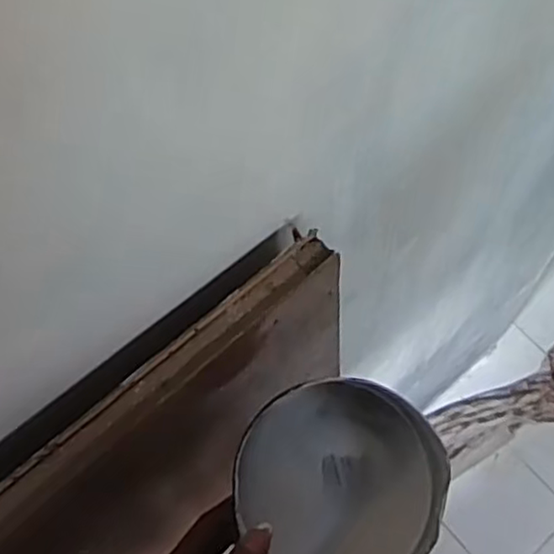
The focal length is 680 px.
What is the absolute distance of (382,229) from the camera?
633 millimetres

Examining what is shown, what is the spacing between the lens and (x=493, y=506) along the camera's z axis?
1.995m

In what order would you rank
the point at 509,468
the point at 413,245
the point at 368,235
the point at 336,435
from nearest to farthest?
the point at 336,435 < the point at 368,235 < the point at 413,245 < the point at 509,468

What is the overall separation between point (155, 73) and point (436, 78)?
10.44 inches

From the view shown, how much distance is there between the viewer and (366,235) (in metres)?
0.614

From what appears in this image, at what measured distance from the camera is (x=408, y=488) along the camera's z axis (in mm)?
524

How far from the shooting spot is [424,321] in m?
1.094

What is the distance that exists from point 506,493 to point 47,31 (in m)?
2.037

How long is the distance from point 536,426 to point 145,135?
1.984m

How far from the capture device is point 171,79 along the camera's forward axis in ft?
0.942

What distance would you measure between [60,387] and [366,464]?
234 mm

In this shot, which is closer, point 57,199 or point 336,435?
point 57,199

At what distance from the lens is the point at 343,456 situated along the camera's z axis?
0.529 metres

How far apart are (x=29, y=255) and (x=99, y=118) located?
74mm

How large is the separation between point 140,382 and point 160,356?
1.9 centimetres

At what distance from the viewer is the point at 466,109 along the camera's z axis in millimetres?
559

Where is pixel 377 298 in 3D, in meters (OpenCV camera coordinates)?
(0.121, 0.024, 0.805)

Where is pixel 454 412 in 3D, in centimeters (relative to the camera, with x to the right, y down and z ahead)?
(53.9, 40.5, 206.1)

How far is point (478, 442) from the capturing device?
202.8 cm

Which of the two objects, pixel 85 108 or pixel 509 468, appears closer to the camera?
pixel 85 108

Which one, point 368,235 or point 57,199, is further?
point 368,235

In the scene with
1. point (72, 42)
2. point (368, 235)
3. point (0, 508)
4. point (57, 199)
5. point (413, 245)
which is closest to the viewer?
point (72, 42)

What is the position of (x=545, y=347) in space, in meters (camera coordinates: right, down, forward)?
(0.838, 0.217, 2.095)
